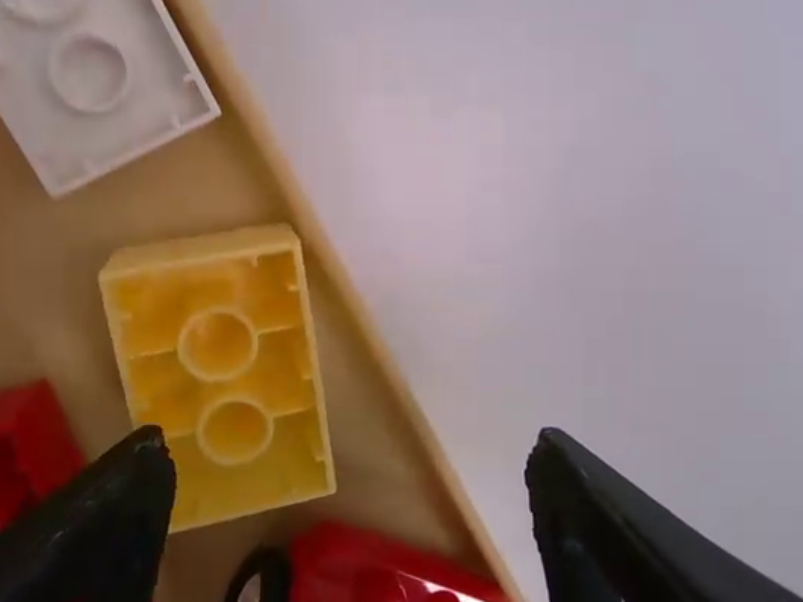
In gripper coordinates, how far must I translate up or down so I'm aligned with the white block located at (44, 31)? up by 62 millimeters
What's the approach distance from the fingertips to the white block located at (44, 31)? 32 millimeters
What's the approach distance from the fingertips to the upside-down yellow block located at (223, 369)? 13 millimeters
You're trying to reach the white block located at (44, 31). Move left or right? left
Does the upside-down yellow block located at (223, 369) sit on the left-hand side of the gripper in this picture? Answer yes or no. yes
